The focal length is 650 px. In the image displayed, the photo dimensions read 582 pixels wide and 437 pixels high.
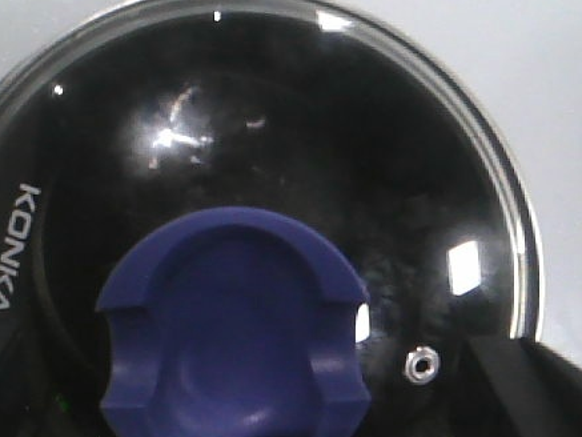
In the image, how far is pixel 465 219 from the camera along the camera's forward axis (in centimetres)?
18.4

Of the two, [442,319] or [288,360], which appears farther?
[442,319]

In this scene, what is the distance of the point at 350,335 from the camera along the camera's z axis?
0.140 m

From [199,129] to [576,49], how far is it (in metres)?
0.183

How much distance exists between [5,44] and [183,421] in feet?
0.600

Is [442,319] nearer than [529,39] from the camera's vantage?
Yes

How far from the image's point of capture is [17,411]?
98 mm

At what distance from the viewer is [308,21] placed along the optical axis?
0.176 meters

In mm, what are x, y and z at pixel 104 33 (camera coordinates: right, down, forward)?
(-50, -49, 172)

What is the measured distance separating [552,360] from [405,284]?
0.082m

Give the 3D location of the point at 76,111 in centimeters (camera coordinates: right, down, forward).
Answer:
(-5.7, -2.9, 17.1)

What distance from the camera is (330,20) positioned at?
0.178m

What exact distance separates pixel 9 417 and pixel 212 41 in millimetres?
111

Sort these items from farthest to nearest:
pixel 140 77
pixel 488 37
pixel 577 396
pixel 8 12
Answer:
1. pixel 488 37
2. pixel 8 12
3. pixel 140 77
4. pixel 577 396

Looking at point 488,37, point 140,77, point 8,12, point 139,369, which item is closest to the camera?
point 139,369

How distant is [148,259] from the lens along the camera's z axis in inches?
5.24

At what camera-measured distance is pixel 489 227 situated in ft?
0.610

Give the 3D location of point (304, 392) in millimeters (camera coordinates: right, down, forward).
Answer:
(3, 38, 142)

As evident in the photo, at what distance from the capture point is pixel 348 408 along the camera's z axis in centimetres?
14.0

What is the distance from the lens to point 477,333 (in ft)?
0.609

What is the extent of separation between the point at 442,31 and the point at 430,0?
0.52 inches

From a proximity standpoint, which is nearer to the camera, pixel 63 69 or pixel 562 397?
pixel 562 397

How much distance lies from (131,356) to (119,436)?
0.055 feet
